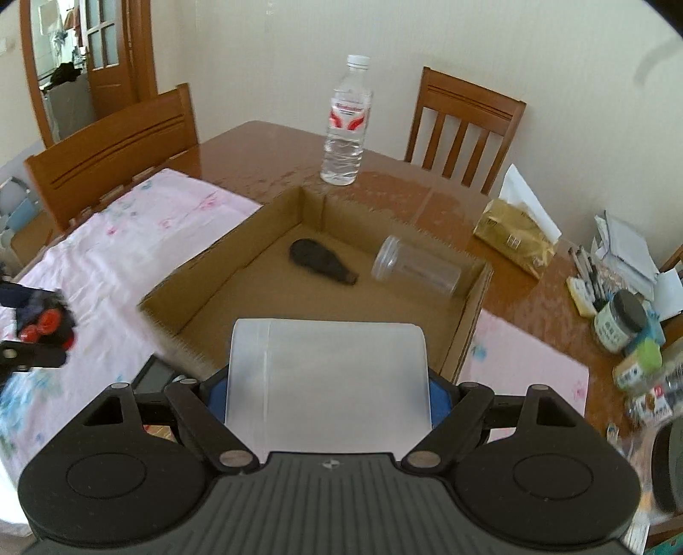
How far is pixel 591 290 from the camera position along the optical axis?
393 mm

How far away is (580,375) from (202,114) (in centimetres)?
200.9

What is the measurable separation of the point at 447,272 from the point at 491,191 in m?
0.973

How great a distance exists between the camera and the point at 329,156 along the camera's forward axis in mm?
481

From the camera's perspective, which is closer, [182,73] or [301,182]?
[301,182]

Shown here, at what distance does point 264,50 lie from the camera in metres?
1.120

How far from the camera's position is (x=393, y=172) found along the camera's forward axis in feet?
1.831

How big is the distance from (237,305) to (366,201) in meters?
0.276

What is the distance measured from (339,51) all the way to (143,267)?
1169 mm

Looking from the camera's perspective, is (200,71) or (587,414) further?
(200,71)

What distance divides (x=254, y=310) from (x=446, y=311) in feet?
0.689

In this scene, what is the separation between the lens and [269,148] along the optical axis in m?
0.585

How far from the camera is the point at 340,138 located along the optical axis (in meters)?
0.446

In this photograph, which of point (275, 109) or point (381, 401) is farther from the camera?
point (275, 109)

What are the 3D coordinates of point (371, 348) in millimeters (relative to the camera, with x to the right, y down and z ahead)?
(15, 21, 117)

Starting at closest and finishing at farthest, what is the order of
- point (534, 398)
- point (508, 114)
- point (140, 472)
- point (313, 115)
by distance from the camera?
point (140, 472) < point (534, 398) < point (508, 114) < point (313, 115)

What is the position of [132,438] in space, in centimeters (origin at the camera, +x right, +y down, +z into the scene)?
(-4.4, 3.2, 5.5)

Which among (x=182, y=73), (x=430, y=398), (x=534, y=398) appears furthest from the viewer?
(x=182, y=73)

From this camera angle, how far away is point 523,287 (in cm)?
40.2

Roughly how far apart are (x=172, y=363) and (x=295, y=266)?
0.568 ft

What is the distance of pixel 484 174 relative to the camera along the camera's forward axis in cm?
103.0

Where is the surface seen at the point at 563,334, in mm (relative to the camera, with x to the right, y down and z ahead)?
(323, 58, 351)

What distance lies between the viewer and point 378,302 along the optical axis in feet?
1.127
